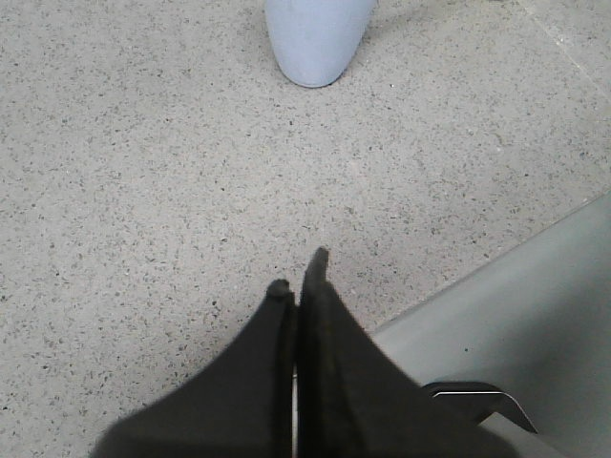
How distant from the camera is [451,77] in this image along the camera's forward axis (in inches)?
14.73

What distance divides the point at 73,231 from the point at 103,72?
0.13 meters

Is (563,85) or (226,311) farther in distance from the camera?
(563,85)

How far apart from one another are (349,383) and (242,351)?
21mm

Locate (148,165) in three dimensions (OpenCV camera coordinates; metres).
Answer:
(-0.111, -0.030, 0.331)

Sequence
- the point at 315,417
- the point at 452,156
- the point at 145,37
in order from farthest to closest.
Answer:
the point at 145,37
the point at 452,156
the point at 315,417

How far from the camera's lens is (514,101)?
368 mm

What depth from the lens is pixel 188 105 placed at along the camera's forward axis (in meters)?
0.35

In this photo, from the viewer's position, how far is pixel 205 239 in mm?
313

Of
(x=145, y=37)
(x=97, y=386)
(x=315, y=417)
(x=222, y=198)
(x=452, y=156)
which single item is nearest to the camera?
(x=315, y=417)

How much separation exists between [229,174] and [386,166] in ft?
0.37

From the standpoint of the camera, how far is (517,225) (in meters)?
0.33

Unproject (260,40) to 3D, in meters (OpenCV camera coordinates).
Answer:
(-0.037, -0.135, 0.378)

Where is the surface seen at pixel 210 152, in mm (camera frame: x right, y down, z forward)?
(-69, -40, 338)

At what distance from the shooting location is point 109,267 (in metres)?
0.30

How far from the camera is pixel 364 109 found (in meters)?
0.36

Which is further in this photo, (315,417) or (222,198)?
(222,198)

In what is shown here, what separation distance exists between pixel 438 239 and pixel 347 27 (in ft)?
0.50

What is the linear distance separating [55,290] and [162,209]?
8.1cm

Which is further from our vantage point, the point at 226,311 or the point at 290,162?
the point at 290,162

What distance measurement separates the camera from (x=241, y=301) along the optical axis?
29.9 centimetres

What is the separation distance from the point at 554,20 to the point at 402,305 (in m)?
0.29

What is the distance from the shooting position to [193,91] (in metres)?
0.36
